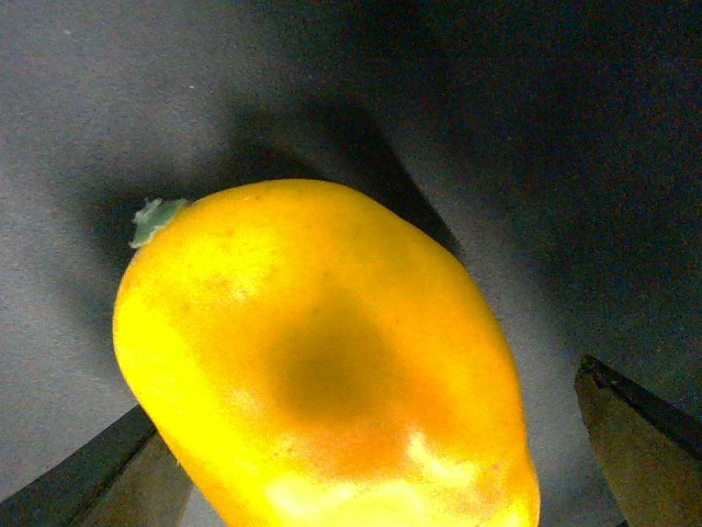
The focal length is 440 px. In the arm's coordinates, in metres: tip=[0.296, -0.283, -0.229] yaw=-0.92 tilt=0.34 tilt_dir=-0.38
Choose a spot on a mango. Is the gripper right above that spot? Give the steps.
Mango: pixel (328, 373)
Going straight down, the gripper lands at: (386, 366)
Gap right in the picture ≈ -0.020 m
Gap up in the picture ≈ 0.017 m
Picture right, in the arm's axes = (cos(yaw), sin(yaw)) = (cos(-0.92), sin(-0.92)) = (0.606, -0.796)
Picture up, in the arm's axes = (-sin(yaw), cos(yaw)) = (0.796, 0.606)
Move = gap right × picture right + gap up × picture up = -0.020 × (0.606, -0.796) + 0.017 × (0.796, 0.606) = (0.001, 0.026) m
New position = tip + move = (0.296, -0.283) + (0.001, 0.026) = (0.297, -0.257) m
Distance to move = √(0.001² + 0.026²) = 0.026 m
Lined up (within 0.02 m)? 0.026 ≥ 0.02, so no
